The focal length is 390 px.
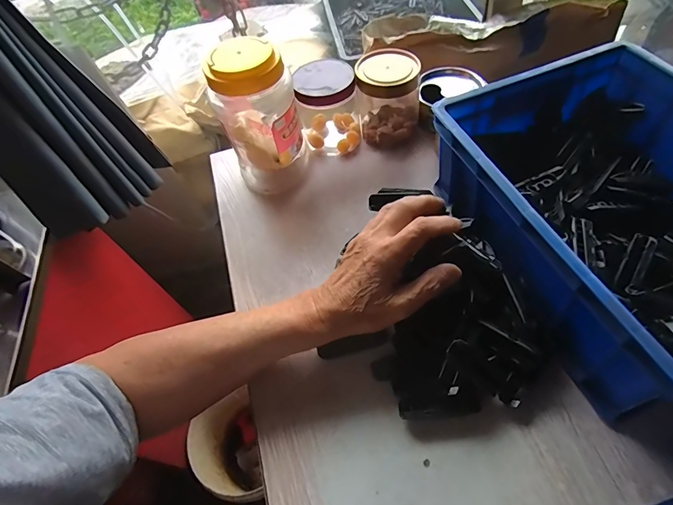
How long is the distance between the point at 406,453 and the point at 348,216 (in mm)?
292

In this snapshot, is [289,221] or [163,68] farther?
[163,68]

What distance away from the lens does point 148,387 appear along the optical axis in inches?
13.42

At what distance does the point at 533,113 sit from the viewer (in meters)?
0.45

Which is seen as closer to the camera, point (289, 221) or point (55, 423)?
point (55, 423)

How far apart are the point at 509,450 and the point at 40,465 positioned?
1.116 ft

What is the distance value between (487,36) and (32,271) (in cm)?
79.4

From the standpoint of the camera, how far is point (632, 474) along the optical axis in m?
0.30

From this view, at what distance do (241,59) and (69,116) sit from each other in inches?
13.09

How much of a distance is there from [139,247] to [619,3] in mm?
1201

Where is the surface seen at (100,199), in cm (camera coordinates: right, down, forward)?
(-38.7, -8.8, 69.7)

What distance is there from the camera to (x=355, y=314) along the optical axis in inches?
13.49

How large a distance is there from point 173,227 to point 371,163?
2.455 ft

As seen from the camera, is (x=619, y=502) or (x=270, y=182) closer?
(x=619, y=502)

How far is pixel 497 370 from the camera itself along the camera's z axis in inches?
13.52

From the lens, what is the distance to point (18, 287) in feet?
1.86

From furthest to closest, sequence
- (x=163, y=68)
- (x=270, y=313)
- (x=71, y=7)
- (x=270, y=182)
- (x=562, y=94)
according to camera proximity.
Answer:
(x=163, y=68), (x=71, y=7), (x=270, y=182), (x=562, y=94), (x=270, y=313)

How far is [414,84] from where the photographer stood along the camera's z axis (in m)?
0.49

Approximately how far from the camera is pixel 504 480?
1.035ft

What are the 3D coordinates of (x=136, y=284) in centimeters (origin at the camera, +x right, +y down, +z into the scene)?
(-39.5, 6.4, 83.0)

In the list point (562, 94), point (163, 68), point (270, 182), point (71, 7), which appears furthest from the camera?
point (163, 68)

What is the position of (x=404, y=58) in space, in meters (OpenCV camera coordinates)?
(0.093, -0.257, 0.510)

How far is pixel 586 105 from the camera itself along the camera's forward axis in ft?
1.52
